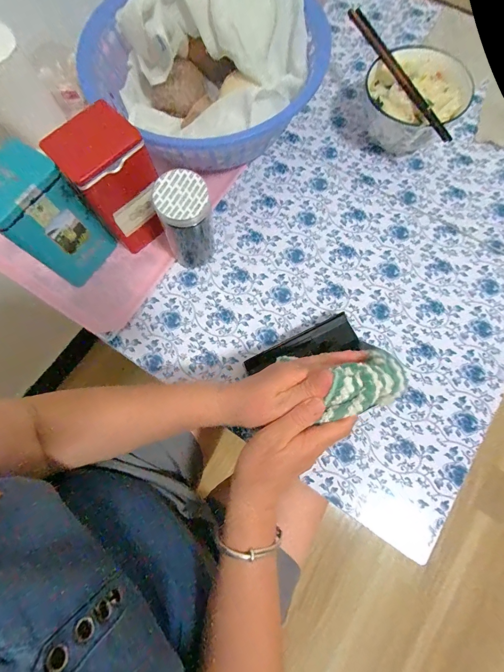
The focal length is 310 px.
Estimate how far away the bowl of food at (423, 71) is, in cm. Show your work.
Endpoints: (408, 45), (408, 154)
True span ≈ 15.4 cm
Span in the image = 154 - 45 = 109 px
Depth = focal length · true span / span in the image = 310 · 15.4 / 109 = 43.8 cm
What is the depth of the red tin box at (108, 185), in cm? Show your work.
Endpoints: (67, 121), (161, 234)
True span ≈ 17.5 cm
Span in the image = √((161 - 67)² + (234 - 121)²) = 147 px
Depth = focal length · true span / span in the image = 310 · 17.5 / 147 = 36.9 cm
